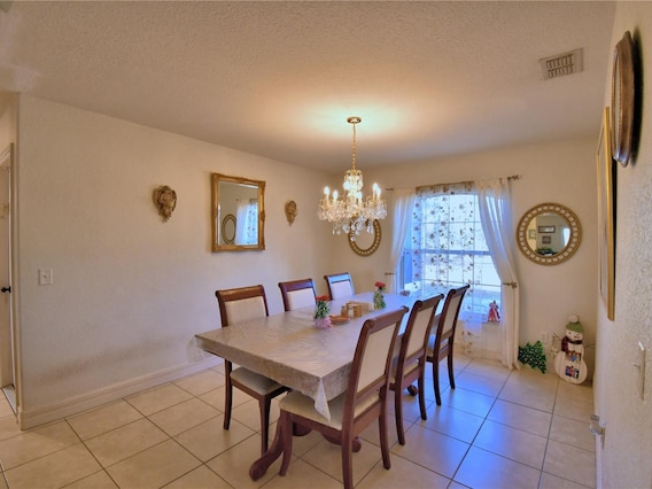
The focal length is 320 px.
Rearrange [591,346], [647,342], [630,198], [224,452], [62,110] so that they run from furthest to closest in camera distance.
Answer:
[591,346]
[62,110]
[224,452]
[630,198]
[647,342]

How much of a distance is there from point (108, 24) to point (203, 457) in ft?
8.11

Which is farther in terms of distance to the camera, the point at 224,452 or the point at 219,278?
the point at 219,278

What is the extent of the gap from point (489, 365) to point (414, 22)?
338 cm

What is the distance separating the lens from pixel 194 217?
3.36 m

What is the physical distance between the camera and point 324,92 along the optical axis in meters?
2.21

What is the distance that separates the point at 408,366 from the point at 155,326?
7.65 feet

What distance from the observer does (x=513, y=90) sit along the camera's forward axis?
215 cm

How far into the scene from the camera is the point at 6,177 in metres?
2.91

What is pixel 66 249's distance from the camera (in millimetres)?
2552

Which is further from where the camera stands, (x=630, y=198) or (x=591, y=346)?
(x=591, y=346)

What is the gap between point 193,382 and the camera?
316 centimetres

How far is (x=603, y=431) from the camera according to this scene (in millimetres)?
1447

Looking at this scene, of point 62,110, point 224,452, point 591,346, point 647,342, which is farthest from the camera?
point 591,346

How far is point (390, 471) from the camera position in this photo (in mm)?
1922

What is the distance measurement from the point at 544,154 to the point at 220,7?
11.0 feet

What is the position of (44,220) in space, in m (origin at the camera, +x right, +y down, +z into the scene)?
(-2.10, -0.18, 2.45)

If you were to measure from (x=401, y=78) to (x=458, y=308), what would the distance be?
2003 mm

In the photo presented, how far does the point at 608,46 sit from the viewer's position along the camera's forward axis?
163cm

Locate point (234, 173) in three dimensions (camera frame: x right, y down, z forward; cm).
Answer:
(-104, -81, 372)

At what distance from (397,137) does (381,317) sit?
212cm

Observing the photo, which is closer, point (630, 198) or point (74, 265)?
point (630, 198)

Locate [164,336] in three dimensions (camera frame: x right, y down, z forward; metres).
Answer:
(-1.56, 0.89, 3.15)
